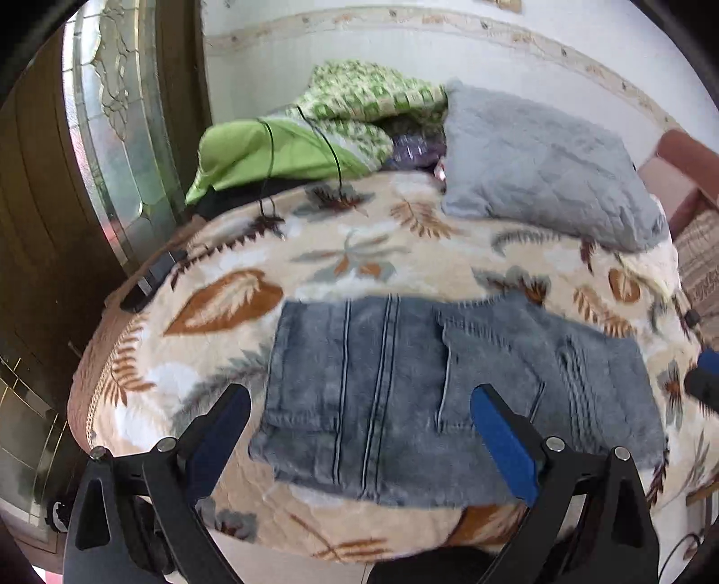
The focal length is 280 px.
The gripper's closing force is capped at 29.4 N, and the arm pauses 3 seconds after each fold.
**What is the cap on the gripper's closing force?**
29.4 N

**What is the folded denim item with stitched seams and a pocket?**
It is a folded pair of jeans.

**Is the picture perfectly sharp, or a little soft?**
A little soft.

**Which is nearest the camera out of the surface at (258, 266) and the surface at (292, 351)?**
The surface at (292, 351)

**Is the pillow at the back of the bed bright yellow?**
No, it's grey.

